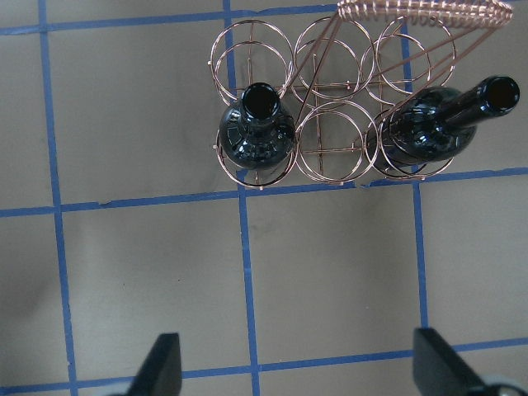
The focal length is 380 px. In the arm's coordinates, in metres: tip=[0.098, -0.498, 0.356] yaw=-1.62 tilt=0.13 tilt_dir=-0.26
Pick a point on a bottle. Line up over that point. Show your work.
Bottle: pixel (257, 127)
Where the gripper would land: (269, 249)
Gap right in the image ≈ -0.014 m
Gap up in the image ≈ 0.114 m
Image right, in the arm's axes = (cos(yaw), sin(yaw)) = (cos(-1.62), sin(-1.62)) = (-0.049, -0.999)
Image up, in the arm's axes = (-sin(yaw), cos(yaw)) = (0.999, -0.049)
Move = gap right × image right + gap up × image up = -0.014 × (-0.049, -0.999) + 0.114 × (0.999, -0.049) = (0.115, 0.008) m
Target = tip + move = (0.098, -0.498) + (0.115, 0.008) = (0.213, -0.490) m
Distance to move = √(0.115² + 0.008²) = 0.115 m
Lined up before the move (within 0.02 m)? 0.115 ≥ 0.02, so no
